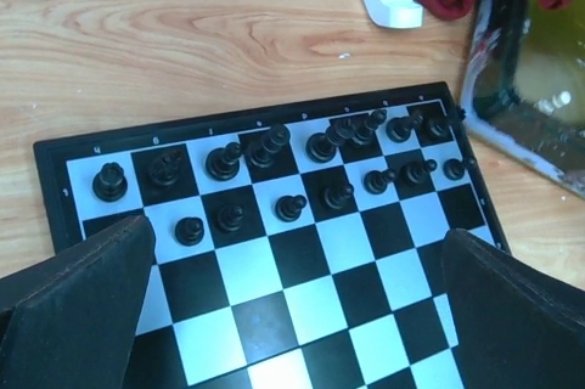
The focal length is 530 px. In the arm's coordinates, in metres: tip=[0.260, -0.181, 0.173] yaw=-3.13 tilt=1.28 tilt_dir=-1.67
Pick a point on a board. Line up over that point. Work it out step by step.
Board: at (293, 362)
Spot straight below the gripper: (196, 302)
Offset right in the picture ~ 0.056 m
Offset up in the picture ~ -0.028 m
Picture right, in the arm's axes = (cos(yaw), sin(yaw)) = (cos(-3.13), sin(-3.13)) = (-1.000, -0.012)
Picture up, in the arm's axes = (-sin(yaw), cos(yaw)) = (0.012, -1.000)
Move = offset right * picture right + offset up * picture up = 0.056 * (-1.000, -0.012) + (-0.028) * (0.012, -1.000) = (-0.056, 0.027) m
New position = tip + move = (0.260, -0.181) + (-0.056, 0.027) = (0.204, -0.154) m
Distance to move = sqrt((-0.056)**2 + 0.027**2) = 0.062 m
Lined up before moving (within 0.02 m)? 0.062 >= 0.02, so no
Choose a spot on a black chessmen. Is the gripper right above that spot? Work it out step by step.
Black chessmen: at (111, 180)
Spot straight below the gripper: (196, 302)
Offset right in the picture ~ -0.051 m
Offset up in the picture ~ 0.056 m
Picture right, in the arm's axes = (cos(yaw), sin(yaw)) = (cos(-3.13), sin(-3.13)) = (-1.000, -0.012)
Picture up, in the arm's axes = (-sin(yaw), cos(yaw)) = (0.012, -1.000)
Move = offset right * picture right + offset up * picture up = -0.051 * (-1.000, -0.012) + 0.056 * (0.012, -1.000) = (0.052, -0.055) m
New position = tip + move = (0.260, -0.181) + (0.052, -0.055) = (0.312, -0.236) m
Distance to move = sqrt(0.052**2 + (-0.055)**2) = 0.076 m
Lined up (within 0.02 m)? 0.076 >= 0.02, so no
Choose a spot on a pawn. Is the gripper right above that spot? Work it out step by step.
Pawn: at (380, 178)
Spot straight below the gripper: (196, 302)
Offset right in the picture ~ 0.108 m
Offset up in the picture ~ 0.085 m
Picture right, in the arm's axes = (cos(yaw), sin(yaw)) = (cos(-3.13), sin(-3.13)) = (-1.000, -0.012)
Picture up, in the arm's axes = (-sin(yaw), cos(yaw)) = (0.012, -1.000)
Move = offset right * picture right + offset up * picture up = 0.108 * (-1.000, -0.012) + 0.085 * (0.012, -1.000) = (-0.107, -0.086) m
New position = tip + move = (0.260, -0.181) + (-0.107, -0.086) = (0.153, -0.267) m
Distance to move = sqrt((-0.107)**2 + (-0.086)**2) = 0.137 m
Lined up (within 0.02 m)? 0.137 >= 0.02, so no
